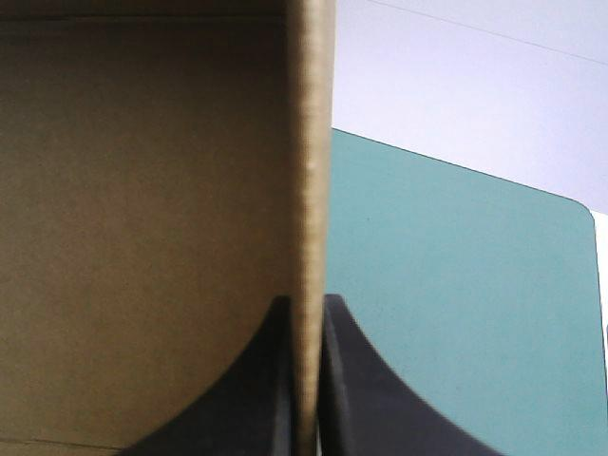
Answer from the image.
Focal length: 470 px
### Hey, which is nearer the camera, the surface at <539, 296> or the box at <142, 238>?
box at <142, 238>

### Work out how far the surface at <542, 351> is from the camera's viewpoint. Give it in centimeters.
55.2

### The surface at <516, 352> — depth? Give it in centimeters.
54.7

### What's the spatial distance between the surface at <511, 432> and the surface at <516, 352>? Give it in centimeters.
8.9

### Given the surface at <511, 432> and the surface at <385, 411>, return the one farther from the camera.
surface at <511, 432>

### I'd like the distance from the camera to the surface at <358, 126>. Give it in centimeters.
82.3

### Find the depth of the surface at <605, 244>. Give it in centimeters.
75.0

